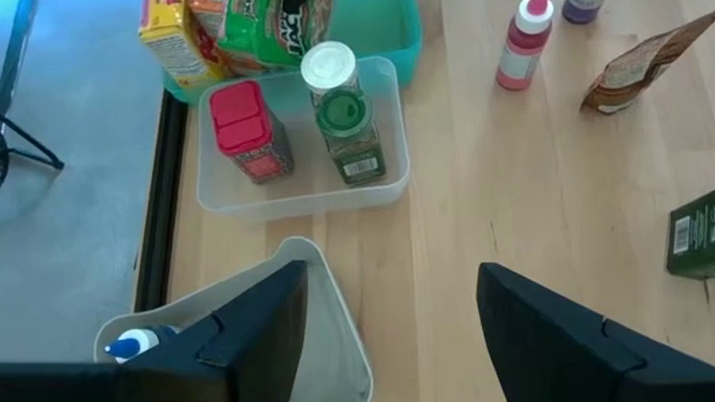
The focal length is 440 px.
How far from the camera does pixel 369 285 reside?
15.68 inches

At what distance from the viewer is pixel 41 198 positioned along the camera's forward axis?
1475 mm

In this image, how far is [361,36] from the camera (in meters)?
0.484

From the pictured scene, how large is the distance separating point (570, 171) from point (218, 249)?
344 millimetres

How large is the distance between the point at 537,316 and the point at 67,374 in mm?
70

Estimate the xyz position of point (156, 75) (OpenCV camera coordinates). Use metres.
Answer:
(-0.728, -0.454, 1.566)

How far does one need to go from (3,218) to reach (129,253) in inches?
20.91

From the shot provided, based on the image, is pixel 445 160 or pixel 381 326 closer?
pixel 381 326

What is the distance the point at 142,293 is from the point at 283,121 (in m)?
0.221

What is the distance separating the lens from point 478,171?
1.370 feet

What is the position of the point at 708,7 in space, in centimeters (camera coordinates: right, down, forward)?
(35.0, -19.3, 43.6)

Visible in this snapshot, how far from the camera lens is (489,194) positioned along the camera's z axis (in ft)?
1.342

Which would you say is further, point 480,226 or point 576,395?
point 480,226

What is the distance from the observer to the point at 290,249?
34.6cm

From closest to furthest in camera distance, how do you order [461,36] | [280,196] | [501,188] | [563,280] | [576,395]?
1. [576,395]
2. [563,280]
3. [501,188]
4. [280,196]
5. [461,36]

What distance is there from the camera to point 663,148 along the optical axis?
1.310 ft

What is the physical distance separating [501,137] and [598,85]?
9.2 cm

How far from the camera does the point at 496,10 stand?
471 millimetres

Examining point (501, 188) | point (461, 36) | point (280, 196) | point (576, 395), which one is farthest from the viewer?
point (461, 36)

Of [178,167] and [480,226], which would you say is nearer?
[480,226]

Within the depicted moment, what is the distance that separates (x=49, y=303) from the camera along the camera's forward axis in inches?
52.98

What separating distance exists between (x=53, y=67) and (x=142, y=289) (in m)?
1.698

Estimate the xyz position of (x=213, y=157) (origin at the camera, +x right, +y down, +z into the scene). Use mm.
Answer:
(-144, -43, 433)
